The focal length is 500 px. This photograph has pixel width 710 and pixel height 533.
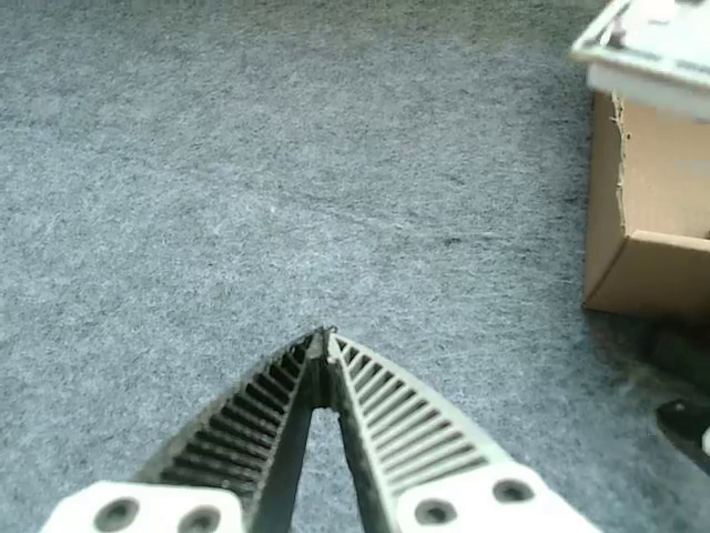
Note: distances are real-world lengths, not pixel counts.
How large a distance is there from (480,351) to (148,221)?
6.87 inches

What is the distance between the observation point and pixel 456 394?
0.190 m

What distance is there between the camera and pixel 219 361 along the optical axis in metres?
0.210

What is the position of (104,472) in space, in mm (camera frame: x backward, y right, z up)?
(-192, -96, -79)

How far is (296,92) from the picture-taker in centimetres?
29.1

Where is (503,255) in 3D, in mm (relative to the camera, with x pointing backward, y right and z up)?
(-218, 64, 4)

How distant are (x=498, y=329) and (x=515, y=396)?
27 millimetres

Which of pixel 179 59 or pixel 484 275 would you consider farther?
pixel 179 59

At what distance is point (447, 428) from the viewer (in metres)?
0.094

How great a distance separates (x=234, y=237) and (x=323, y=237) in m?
0.044

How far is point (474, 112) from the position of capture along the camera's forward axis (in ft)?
0.866

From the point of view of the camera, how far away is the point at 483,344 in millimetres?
198

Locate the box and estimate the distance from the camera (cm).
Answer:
[645,221], 21.5 cm

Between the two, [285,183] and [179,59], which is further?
[179,59]

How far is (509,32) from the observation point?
0.293 meters

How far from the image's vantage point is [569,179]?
23.4 centimetres

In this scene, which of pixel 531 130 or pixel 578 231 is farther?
pixel 531 130

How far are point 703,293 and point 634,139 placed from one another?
0.100m
